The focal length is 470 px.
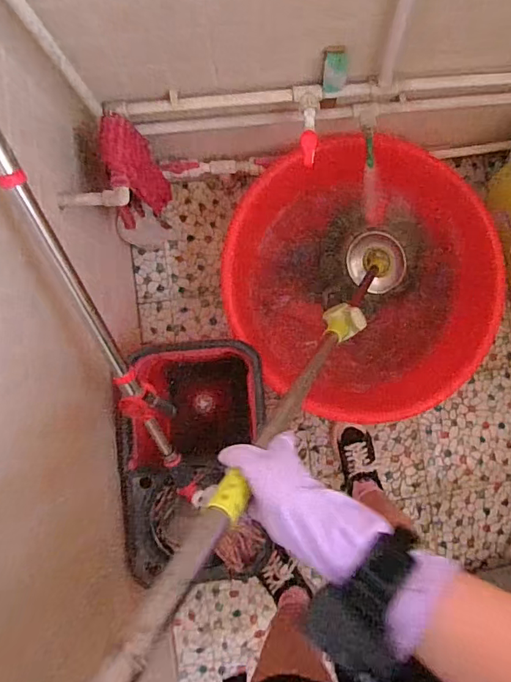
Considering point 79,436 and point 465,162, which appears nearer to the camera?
point 79,436

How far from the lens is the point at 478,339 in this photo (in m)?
1.055

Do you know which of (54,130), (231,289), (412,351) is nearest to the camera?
(54,130)

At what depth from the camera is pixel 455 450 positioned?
1190 millimetres

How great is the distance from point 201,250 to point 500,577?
1156mm

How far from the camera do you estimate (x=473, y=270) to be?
3.434 ft

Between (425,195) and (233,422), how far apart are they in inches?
28.26

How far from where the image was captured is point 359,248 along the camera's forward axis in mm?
1165

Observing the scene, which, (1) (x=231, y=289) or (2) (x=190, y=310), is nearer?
(1) (x=231, y=289)

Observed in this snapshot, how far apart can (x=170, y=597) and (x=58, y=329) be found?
559 mm

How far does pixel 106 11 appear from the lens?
2.210 ft

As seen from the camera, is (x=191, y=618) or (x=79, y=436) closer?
(x=79, y=436)

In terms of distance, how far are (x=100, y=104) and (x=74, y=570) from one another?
2.390 feet

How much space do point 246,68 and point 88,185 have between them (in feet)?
1.193

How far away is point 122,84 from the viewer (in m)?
0.799

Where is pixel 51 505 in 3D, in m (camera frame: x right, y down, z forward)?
(-0.275, 0.229, 0.717)

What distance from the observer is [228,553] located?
92.6cm

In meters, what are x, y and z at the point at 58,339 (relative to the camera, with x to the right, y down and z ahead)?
(-0.298, -0.005, 0.796)

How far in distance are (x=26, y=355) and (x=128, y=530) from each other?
0.427m

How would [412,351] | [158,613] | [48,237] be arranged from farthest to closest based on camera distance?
[412,351] > [48,237] > [158,613]

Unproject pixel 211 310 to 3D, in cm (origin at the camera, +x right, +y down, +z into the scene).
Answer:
(-10.0, -8.0, 123.1)

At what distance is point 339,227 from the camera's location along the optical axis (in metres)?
1.163

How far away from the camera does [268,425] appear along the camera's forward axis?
3.975ft
